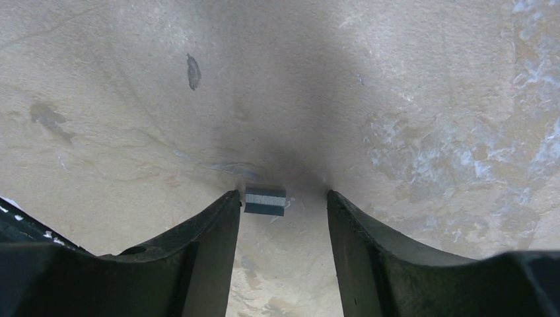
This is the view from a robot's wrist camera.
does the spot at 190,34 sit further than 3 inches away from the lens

yes

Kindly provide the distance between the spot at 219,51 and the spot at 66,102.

3.1 inches

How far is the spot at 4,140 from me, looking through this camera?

5.7 inches

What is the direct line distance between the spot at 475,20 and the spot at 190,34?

4.4 inches

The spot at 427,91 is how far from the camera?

4.8 inches

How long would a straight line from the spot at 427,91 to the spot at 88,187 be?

7.0 inches

